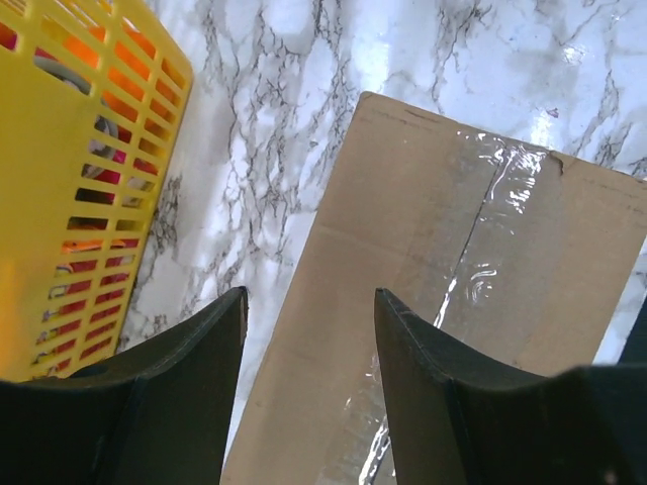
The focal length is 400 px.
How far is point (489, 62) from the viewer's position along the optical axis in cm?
29.9

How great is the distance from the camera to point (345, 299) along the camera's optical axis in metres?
0.22

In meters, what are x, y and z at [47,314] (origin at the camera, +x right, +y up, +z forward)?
(-0.173, -0.042, 0.243)

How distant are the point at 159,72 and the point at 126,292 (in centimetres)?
17.8

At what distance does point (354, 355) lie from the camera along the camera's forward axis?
216 mm

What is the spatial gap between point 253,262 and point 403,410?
250 mm

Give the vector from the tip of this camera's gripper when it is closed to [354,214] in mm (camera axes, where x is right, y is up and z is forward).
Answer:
(21, 36, 64)

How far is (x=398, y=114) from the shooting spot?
208 millimetres

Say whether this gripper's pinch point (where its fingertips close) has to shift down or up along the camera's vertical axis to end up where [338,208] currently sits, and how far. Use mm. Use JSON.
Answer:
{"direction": "up", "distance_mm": 40}

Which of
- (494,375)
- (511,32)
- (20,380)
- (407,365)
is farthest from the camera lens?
(511,32)

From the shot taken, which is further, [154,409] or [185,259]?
[185,259]

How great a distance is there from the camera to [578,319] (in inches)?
7.85

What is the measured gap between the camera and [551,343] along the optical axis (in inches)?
7.94

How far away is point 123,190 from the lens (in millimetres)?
278

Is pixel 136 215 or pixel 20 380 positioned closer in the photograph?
pixel 20 380

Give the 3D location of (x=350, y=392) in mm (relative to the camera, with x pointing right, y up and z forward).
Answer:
(13, -80, 218)

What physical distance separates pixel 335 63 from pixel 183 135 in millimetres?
141

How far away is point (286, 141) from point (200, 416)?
0.857ft

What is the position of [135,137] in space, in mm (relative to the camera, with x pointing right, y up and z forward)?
(-132, 76, 273)

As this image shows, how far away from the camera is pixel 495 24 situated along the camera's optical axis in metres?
0.30

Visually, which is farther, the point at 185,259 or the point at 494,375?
the point at 185,259

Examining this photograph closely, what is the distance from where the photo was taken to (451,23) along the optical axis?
302 mm

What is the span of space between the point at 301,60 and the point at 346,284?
0.20m

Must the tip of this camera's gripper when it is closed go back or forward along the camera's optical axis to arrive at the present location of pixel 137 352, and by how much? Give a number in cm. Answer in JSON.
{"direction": "back", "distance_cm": 6.2}

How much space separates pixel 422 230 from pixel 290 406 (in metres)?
0.12

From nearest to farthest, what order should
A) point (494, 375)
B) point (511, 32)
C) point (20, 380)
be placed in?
1. point (494, 375)
2. point (20, 380)
3. point (511, 32)

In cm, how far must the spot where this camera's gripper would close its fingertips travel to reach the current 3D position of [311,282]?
6.9
